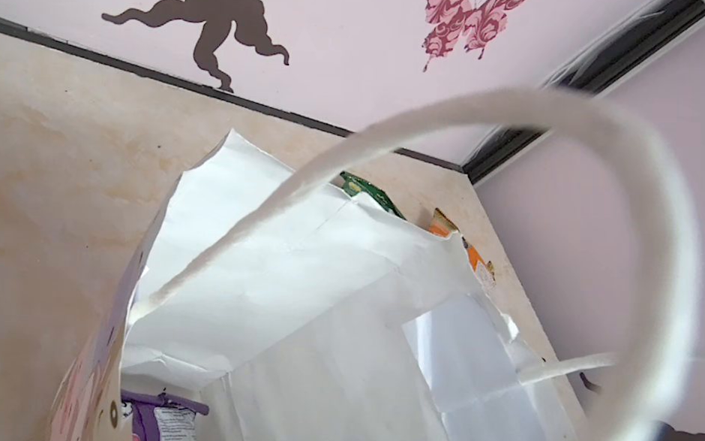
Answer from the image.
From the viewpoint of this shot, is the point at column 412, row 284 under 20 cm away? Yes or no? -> no
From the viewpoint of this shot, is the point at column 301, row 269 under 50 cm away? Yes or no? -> yes
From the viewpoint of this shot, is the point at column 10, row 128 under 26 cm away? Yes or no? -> no
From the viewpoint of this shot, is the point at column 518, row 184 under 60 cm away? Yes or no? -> no
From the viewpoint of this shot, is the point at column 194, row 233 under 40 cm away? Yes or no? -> yes
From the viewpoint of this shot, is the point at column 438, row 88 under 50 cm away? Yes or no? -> no
